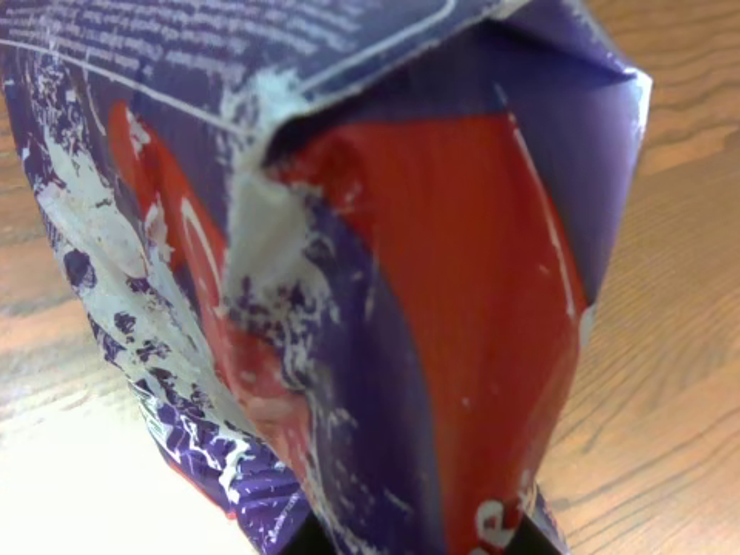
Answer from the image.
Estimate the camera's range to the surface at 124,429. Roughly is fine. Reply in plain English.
From the lens, the surface at 124,429 is about 8 inches away.
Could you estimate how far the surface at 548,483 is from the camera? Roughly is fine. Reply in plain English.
The camera is separated from the surface at 548,483 by 13 inches.
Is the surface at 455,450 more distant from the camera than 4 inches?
No.
